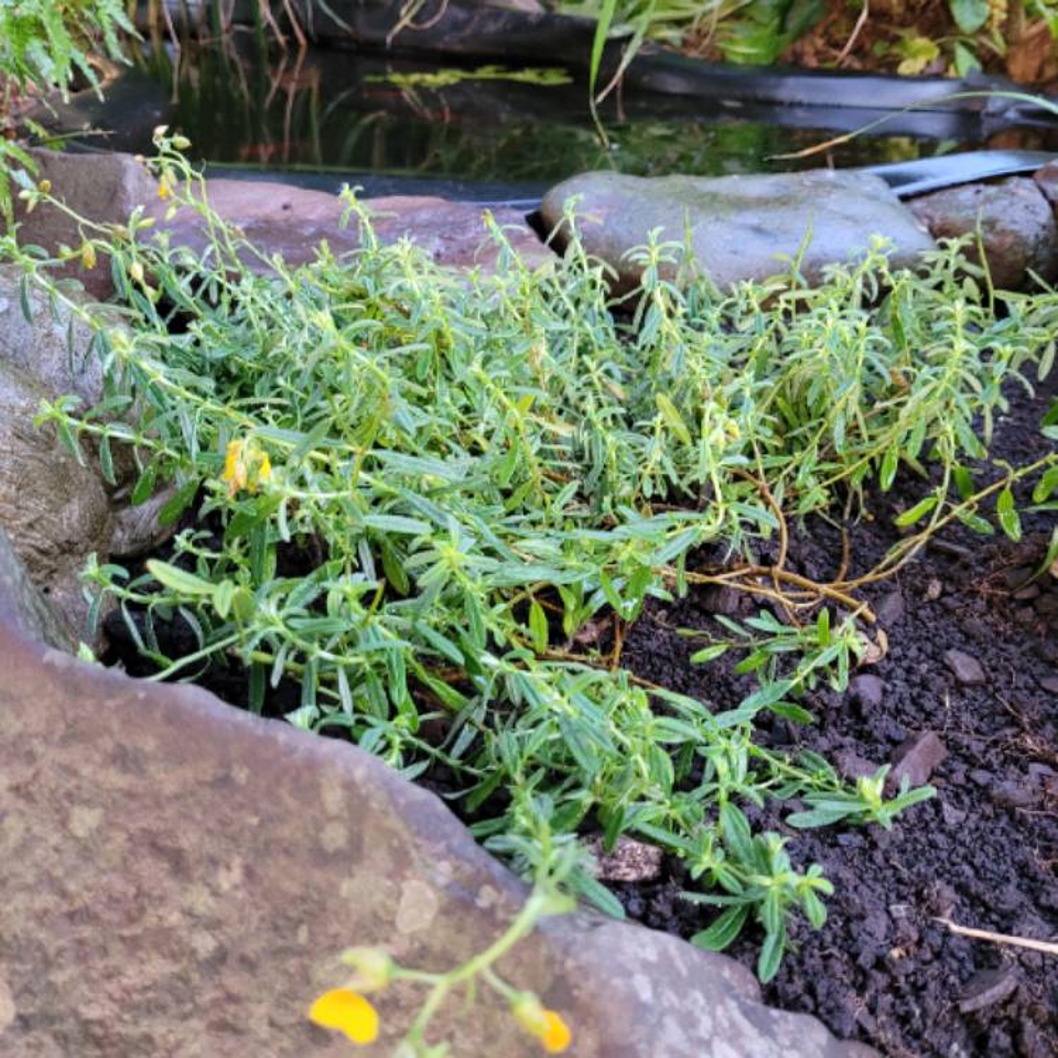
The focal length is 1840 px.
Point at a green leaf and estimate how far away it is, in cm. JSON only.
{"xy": [821, 816], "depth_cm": 67.5}
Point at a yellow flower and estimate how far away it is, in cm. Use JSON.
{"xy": [346, 1014], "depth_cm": 46.7}
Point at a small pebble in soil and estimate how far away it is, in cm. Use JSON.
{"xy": [625, 861], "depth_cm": 66.2}
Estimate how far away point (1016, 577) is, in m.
0.829
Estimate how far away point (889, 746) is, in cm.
73.7
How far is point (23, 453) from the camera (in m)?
0.750
